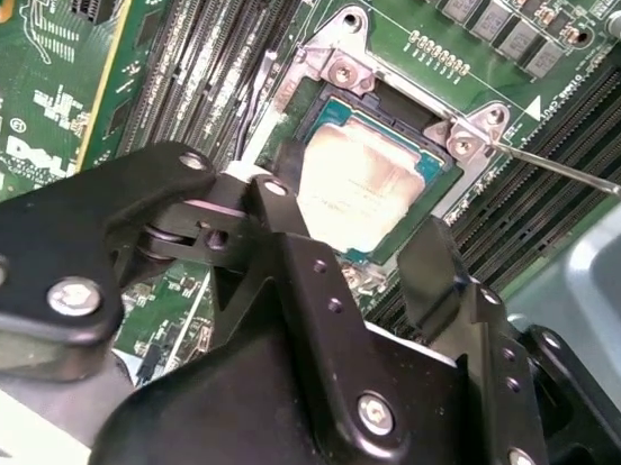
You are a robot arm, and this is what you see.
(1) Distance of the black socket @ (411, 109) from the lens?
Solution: about 14.5 centimeters
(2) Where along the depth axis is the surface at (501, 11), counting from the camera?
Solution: about 12.1 centimeters
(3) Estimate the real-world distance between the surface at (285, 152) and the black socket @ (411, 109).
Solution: about 4.4 centimeters
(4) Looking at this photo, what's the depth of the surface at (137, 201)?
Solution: about 8.5 centimeters
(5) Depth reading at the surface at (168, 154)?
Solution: about 10.4 centimeters
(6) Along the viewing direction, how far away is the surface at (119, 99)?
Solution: about 13.0 centimeters
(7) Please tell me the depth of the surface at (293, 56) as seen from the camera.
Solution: about 13.7 centimeters
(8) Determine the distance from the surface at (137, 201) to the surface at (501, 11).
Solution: about 10.8 centimeters
